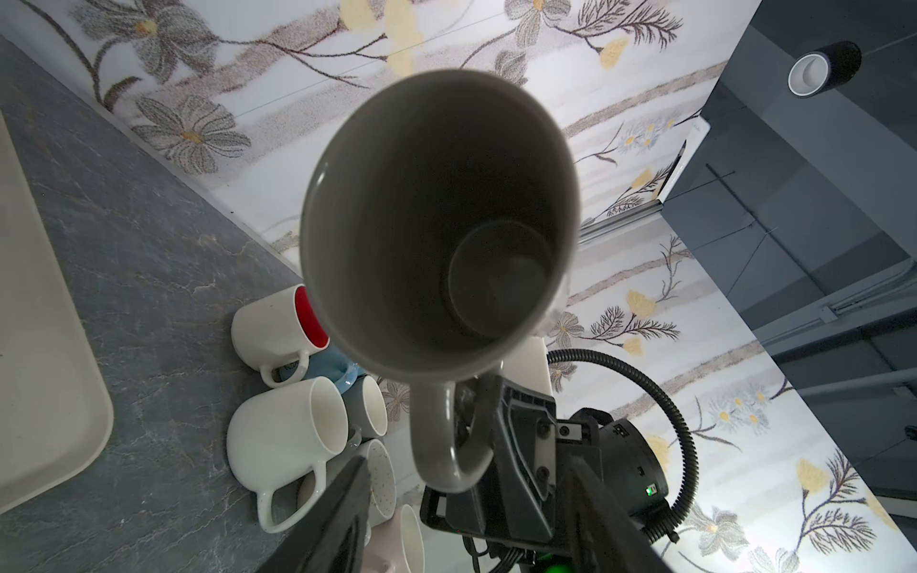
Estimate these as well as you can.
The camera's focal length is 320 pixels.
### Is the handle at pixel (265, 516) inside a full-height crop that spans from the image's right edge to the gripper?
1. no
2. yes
1.

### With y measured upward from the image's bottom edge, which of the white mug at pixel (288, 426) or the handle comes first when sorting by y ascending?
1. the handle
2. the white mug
1.

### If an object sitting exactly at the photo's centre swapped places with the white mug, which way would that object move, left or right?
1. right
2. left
2.

